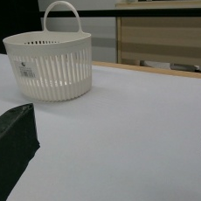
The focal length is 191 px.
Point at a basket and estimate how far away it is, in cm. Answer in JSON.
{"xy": [50, 66], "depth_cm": 29.6}
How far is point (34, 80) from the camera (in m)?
0.313
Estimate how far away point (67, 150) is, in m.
0.221
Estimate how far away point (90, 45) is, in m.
0.330
